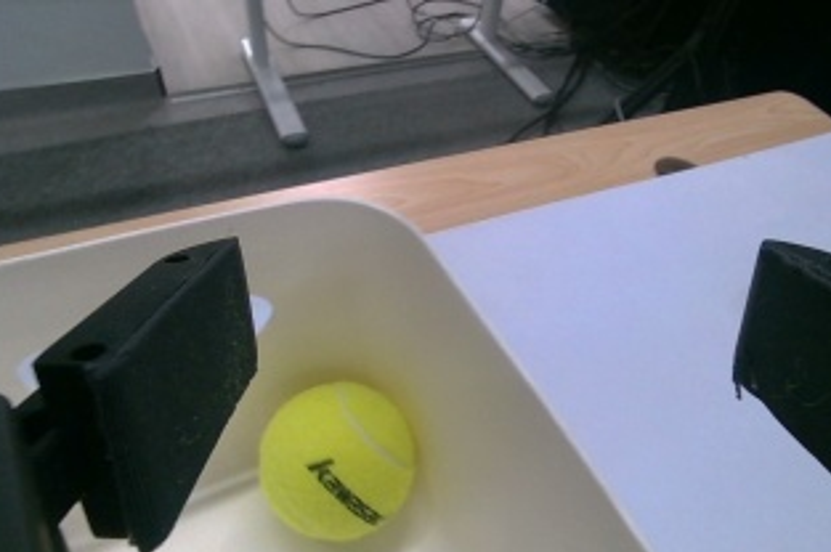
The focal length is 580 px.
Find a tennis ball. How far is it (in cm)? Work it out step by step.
Position in the image: (335, 444)
Endpoints: (337, 383), (337, 540)
Apparent size = 540 - 383 = 157 px
Actual size: about 6.3 cm
Depth = focal length * actual size / apparent size = 580 * 6.3 / 157 = 23.3 cm
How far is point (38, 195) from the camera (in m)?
1.307
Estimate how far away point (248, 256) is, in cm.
20.1
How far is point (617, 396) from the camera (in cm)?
33.5
